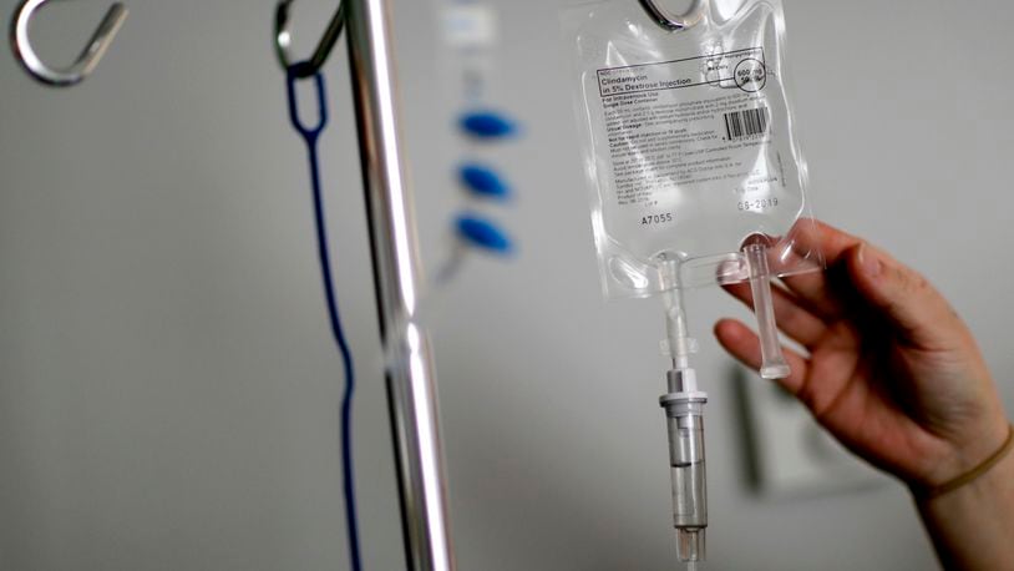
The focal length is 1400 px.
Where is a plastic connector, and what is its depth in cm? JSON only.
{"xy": [765, 313], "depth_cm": 58.8}
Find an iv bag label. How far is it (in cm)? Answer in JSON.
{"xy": [690, 132], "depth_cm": 59.1}
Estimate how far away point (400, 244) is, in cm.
48.0
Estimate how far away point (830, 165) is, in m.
0.850
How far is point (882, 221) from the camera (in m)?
0.857
